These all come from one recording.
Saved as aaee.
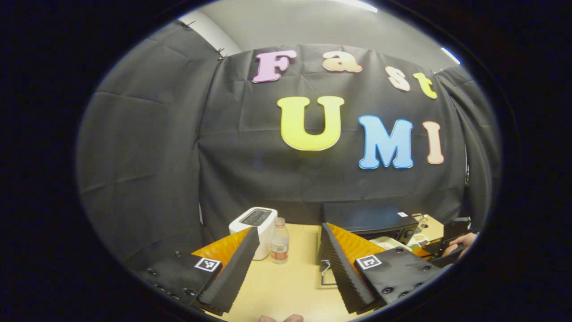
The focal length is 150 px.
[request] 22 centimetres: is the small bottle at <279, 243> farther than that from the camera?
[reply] yes
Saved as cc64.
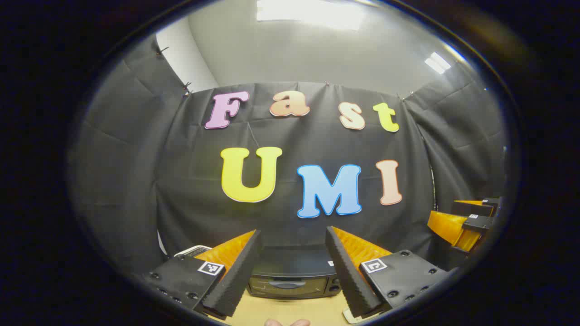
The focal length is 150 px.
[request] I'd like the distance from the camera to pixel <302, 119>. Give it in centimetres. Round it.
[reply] around 85 centimetres
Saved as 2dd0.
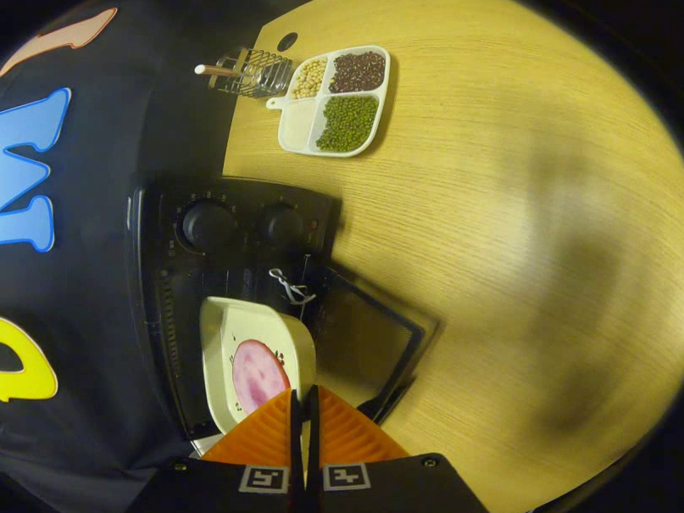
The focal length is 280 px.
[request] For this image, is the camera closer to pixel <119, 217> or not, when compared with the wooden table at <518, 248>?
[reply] no
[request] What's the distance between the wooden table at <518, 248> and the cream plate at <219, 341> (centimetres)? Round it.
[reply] around 26 centimetres
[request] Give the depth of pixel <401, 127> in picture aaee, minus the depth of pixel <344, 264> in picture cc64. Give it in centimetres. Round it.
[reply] 51 centimetres
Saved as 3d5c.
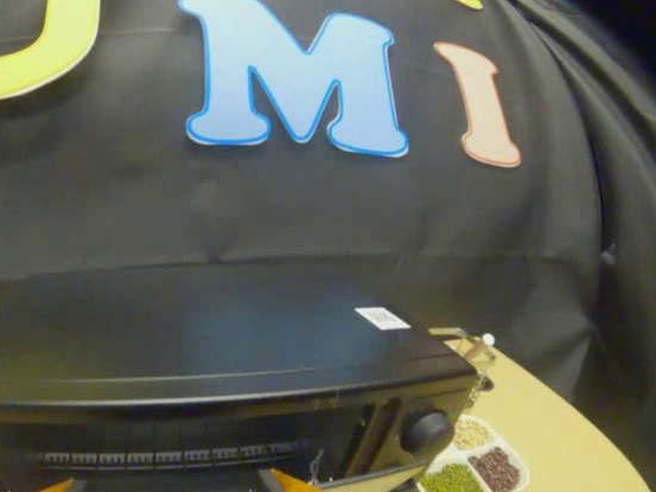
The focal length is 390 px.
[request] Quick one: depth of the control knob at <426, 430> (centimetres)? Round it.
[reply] around 22 centimetres
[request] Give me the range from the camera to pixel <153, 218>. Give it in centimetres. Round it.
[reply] around 46 centimetres
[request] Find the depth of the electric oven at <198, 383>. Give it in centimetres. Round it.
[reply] around 17 centimetres
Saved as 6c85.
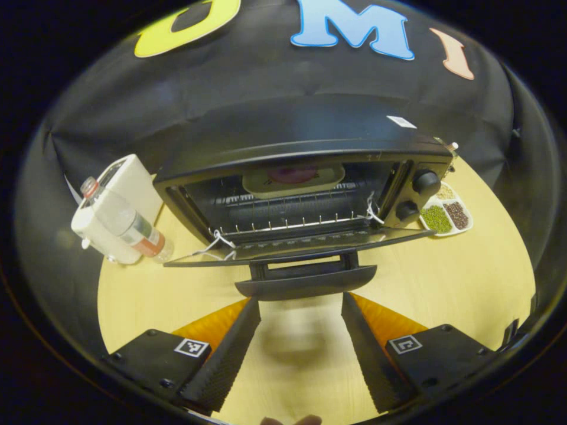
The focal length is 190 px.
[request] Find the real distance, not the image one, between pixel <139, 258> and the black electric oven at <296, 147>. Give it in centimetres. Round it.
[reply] around 43 centimetres
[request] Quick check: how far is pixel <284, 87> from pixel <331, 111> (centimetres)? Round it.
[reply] around 30 centimetres
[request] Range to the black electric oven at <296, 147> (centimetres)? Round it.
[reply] around 15 centimetres
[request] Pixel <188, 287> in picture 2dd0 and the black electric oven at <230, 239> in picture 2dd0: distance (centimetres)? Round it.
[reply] around 6 centimetres
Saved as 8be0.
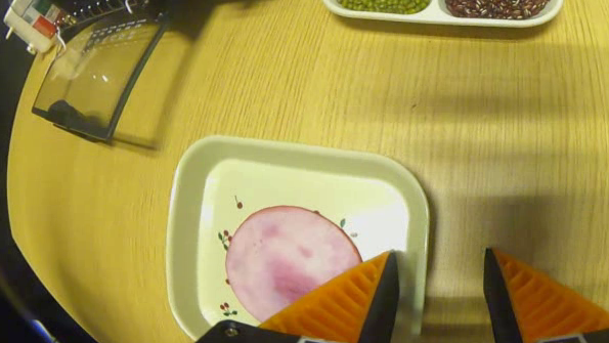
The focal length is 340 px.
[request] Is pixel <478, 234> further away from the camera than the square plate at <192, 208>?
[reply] no
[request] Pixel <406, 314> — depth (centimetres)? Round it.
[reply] around 14 centimetres
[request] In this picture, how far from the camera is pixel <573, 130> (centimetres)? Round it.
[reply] around 12 centimetres
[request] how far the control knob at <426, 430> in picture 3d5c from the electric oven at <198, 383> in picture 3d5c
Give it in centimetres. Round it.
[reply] around 15 centimetres
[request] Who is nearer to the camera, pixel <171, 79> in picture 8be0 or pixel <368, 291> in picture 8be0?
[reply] pixel <368, 291> in picture 8be0
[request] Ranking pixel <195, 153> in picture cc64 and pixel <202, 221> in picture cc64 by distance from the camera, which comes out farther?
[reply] pixel <195, 153> in picture cc64
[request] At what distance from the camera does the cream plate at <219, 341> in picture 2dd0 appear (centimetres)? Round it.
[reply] around 21 centimetres
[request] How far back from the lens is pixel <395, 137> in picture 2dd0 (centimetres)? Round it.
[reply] around 22 centimetres
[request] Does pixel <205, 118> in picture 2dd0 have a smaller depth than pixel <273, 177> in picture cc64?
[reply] yes
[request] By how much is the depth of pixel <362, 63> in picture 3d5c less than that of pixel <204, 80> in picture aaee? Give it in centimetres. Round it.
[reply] 15 centimetres
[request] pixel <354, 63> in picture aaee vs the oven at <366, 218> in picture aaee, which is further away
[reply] pixel <354, 63> in picture aaee
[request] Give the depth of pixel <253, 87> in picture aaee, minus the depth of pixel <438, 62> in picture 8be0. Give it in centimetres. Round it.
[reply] 60 centimetres
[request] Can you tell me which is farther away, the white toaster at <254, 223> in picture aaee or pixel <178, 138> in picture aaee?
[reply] pixel <178, 138> in picture aaee
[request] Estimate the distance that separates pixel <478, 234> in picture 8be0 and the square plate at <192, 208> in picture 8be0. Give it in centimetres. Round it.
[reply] around 17 centimetres
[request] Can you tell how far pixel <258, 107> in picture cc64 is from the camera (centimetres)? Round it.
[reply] around 91 centimetres
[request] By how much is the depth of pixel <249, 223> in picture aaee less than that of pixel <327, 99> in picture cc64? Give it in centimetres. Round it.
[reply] 41 centimetres
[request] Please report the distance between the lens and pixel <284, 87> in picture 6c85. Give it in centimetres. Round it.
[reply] around 39 centimetres
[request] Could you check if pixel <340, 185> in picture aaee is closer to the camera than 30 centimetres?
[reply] no
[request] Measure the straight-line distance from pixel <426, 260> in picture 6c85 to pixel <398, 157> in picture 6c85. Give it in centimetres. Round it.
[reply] around 23 centimetres
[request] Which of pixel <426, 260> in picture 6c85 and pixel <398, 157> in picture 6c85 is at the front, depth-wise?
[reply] pixel <398, 157> in picture 6c85
